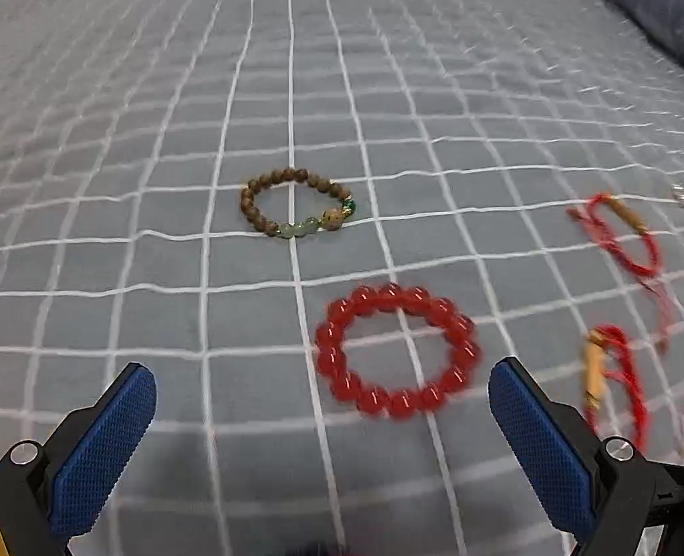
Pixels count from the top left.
Tell me: the point at column 342, row 449 or the point at column 293, row 181, which is nearer the camera?
point at column 342, row 449
How far is the point at column 303, row 325 from me, looking through this camera? (Unit: cm) Just the number.
19.5
The point at column 421, row 538 and the point at column 91, row 236: which one is nearer to the camera?
point at column 421, row 538
